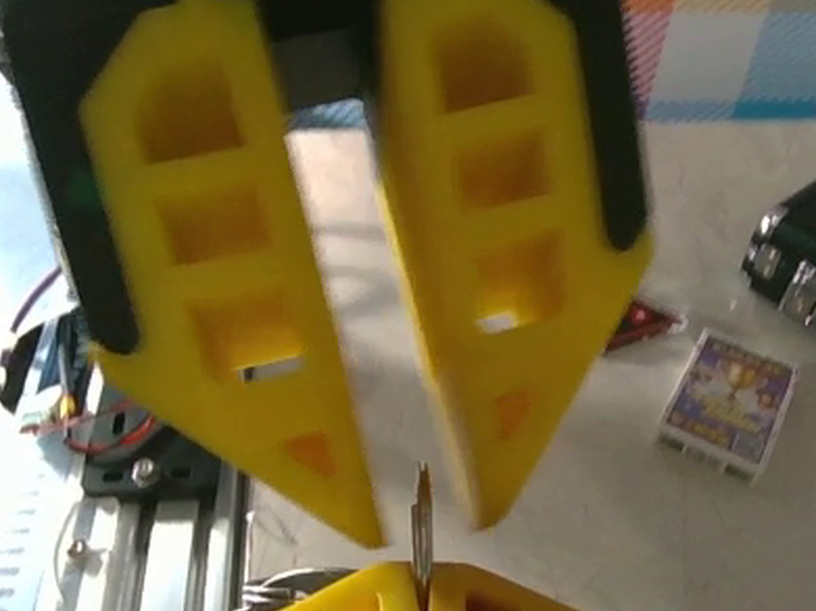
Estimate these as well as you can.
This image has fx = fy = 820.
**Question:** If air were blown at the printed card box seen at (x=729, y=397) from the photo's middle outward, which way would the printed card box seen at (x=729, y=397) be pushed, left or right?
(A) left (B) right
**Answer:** B

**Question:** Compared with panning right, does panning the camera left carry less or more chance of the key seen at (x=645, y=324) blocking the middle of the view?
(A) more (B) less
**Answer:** B

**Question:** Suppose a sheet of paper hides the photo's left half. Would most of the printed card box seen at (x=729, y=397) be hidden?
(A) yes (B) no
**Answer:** B

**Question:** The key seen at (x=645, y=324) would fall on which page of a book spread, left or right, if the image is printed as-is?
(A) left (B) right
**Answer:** B

